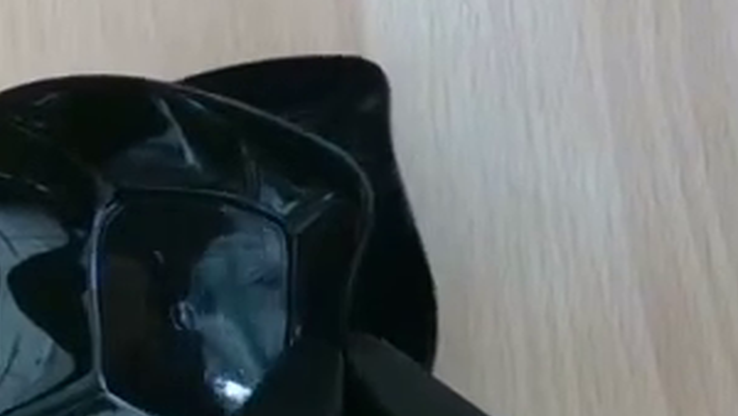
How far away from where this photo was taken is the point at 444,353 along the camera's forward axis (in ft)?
0.55

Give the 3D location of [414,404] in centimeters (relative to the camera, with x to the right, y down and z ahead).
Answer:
(0.4, 2.0, 8.2)

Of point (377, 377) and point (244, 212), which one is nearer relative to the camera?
point (377, 377)

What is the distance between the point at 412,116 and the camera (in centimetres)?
17.2

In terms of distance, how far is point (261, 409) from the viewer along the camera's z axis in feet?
0.26

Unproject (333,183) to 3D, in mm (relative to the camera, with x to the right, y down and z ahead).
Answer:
(-6, -4, 119)

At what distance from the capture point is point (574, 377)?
0.17m

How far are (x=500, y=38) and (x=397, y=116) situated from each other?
0.03 meters

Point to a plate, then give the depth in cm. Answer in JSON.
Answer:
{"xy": [119, 308], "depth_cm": 11.7}

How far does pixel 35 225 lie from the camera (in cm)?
11.9

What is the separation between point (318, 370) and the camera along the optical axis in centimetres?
9.0

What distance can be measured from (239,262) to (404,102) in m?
0.07

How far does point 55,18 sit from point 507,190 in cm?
11.0

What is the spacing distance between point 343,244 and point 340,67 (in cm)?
4.0

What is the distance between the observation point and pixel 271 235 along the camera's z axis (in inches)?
4.65

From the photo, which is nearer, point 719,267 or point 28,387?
point 28,387

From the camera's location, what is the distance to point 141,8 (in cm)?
17.9
